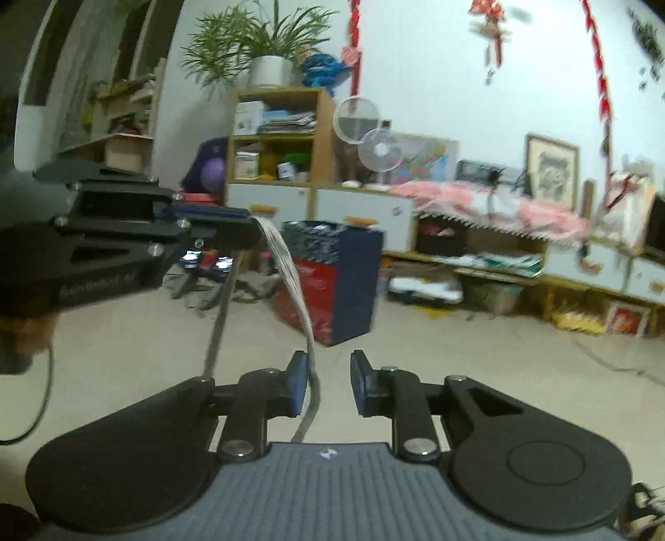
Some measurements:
What's the z-distance of the spot at pixel (533,435) from the camera?
Looks like 5.0 centimetres.
What's the z-distance of the spot at pixel (224,132) from the camera?
It's about 147.3 centimetres away.
Compute the norm of the vector from the spot at pixel (486,213) to the spot at pixel (224,132).
Estimated: 134.9 centimetres.
How far is the spot at pixel (364,280) from me, looking through this camera?
83.8 centimetres.
